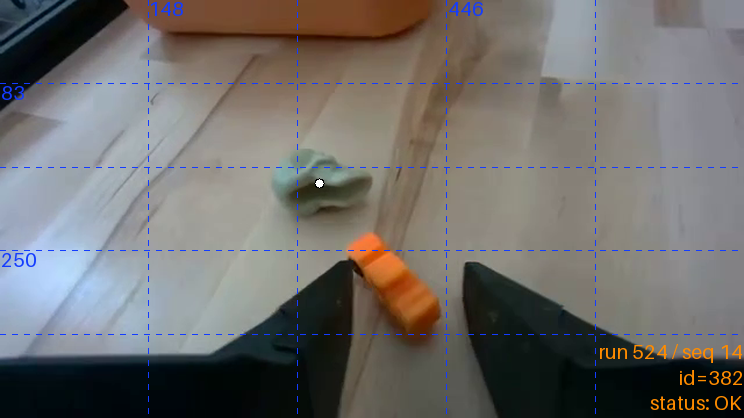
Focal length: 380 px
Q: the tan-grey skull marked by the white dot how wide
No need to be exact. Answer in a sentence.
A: The estimated width of the tan-grey skull marked by the white dot is 3 centimetres.
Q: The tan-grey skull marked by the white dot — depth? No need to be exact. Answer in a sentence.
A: The tan-grey skull marked by the white dot appears at a camera distance of 13 centimetres.
